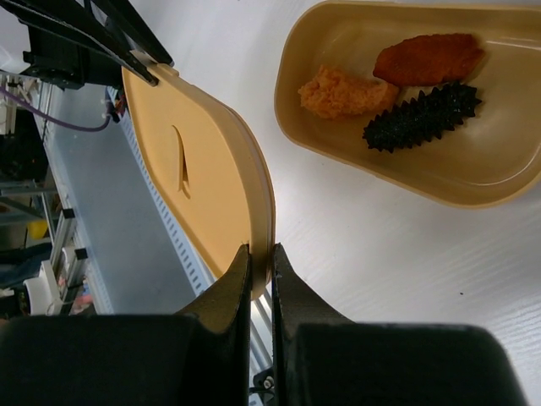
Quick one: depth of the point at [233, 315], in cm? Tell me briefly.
From the viewpoint of this photo, the point at [233, 315] is 7.5 centimeters away.
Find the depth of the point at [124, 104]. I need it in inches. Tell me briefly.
From the viewpoint of this photo, the point at [124, 104] is 22.4 inches away.
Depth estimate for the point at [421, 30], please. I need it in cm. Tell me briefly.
The camera sees the point at [421, 30] at a depth of 21.6 centimeters.
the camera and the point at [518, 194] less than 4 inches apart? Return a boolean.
false
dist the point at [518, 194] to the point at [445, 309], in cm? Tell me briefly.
The distance from the point at [518, 194] to the point at [445, 309] is 10.9 centimeters.
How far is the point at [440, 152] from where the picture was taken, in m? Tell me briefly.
The range from the camera to the point at [440, 152] is 0.218 meters.
